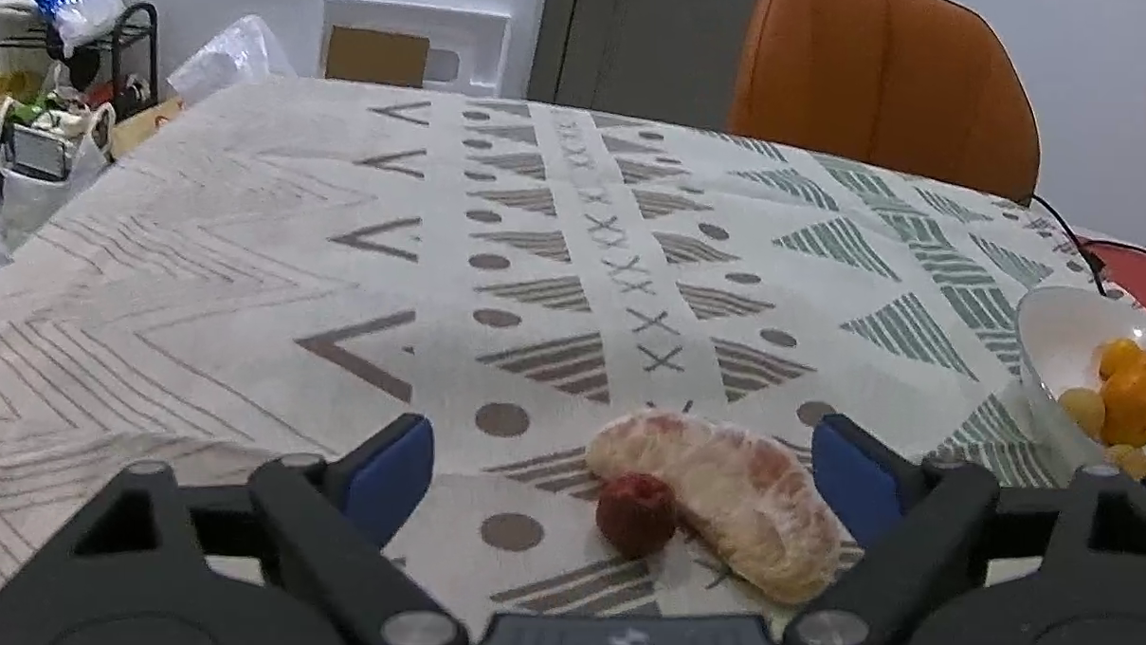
closest between the rack and the small red fruit	The small red fruit.
depth at the peeled pomelo segment	21cm.
